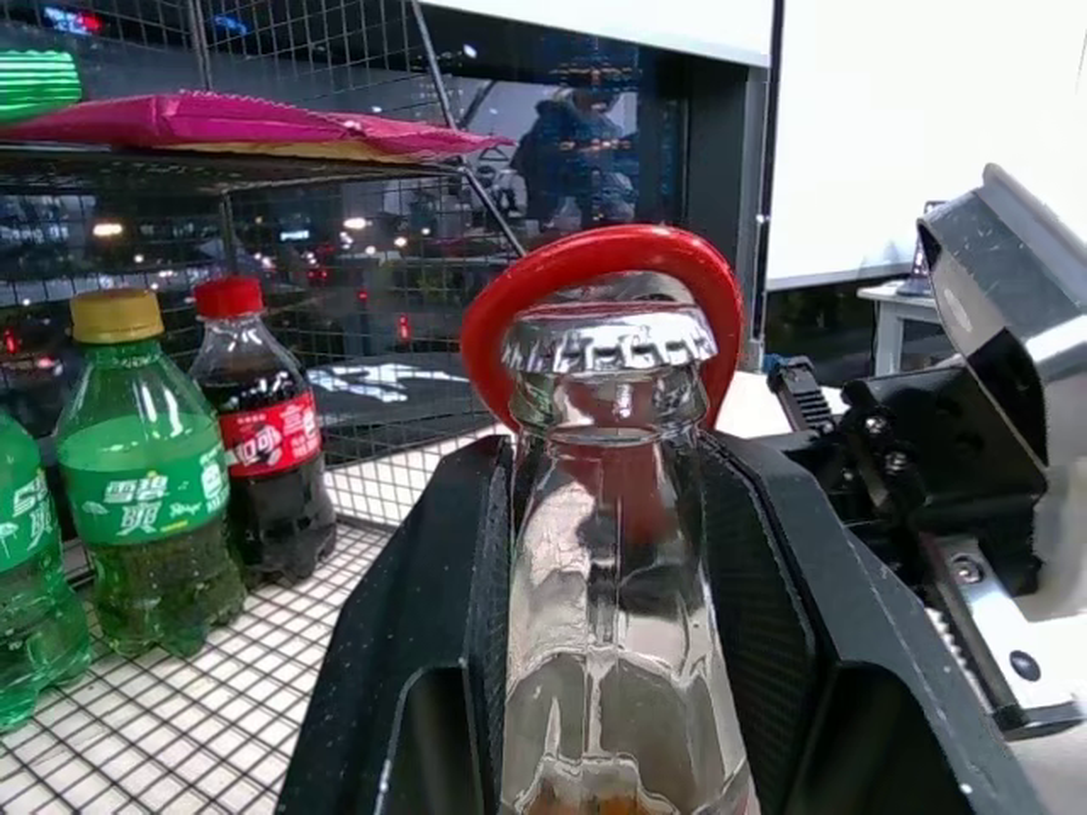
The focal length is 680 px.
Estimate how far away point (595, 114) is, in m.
0.882
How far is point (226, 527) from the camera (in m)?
0.331
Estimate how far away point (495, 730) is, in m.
0.067
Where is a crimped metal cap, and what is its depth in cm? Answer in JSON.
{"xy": [568, 338], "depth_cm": 8.2}
